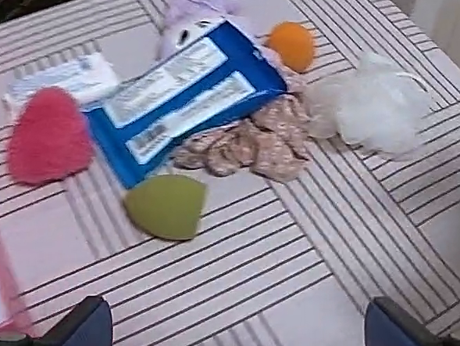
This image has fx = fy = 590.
Hey, could you tell me where the blue packet sits relative to the gripper camera? Give me x, y, z in cm, with the axes defined as x right, y down, z forward.

(-3.1, -4.3, 38.3)

What would the coordinates of the purple plush be in the camera's reference frame (x right, y down, z forward), in cm?

(-2.5, -12.5, 43.8)

